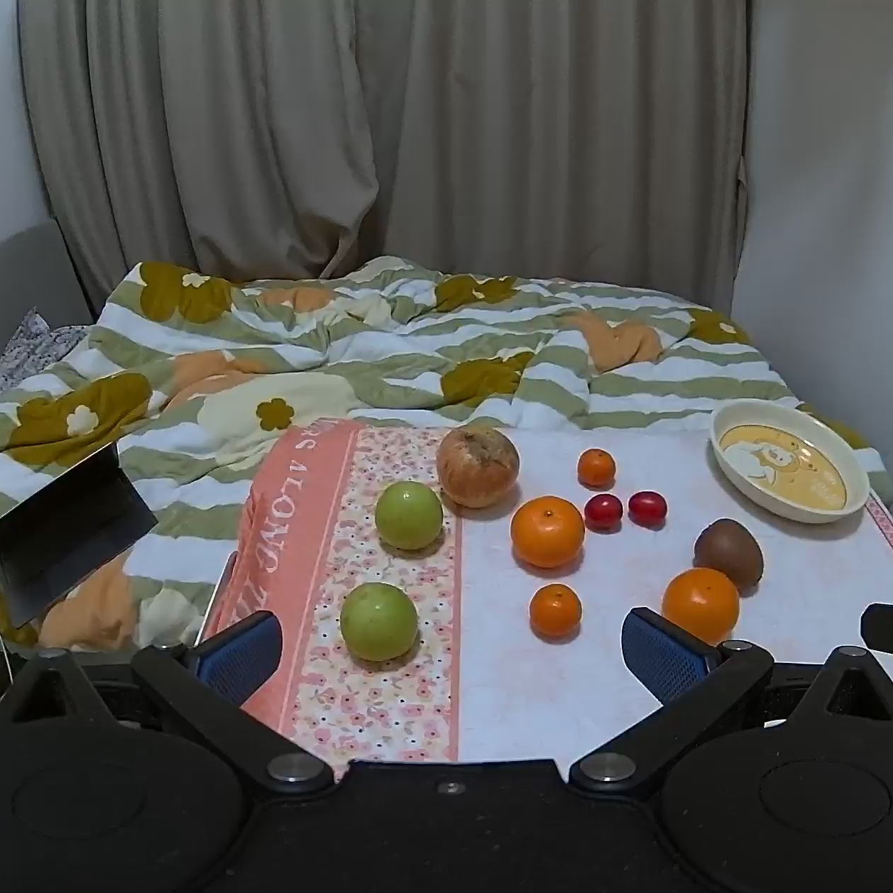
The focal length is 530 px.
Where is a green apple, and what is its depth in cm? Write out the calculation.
Location: (380, 622)
Opposite edges: (379, 582), (379, 664)
Size in pixels = 664 - 582 = 82 px
True size: about 5.6 cm
Depth = focal length * true size / size in pixels = 530 * 5.6 / 82 = 36.2 cm
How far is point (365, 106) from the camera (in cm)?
114.6
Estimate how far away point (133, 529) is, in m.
0.717
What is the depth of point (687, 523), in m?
0.452
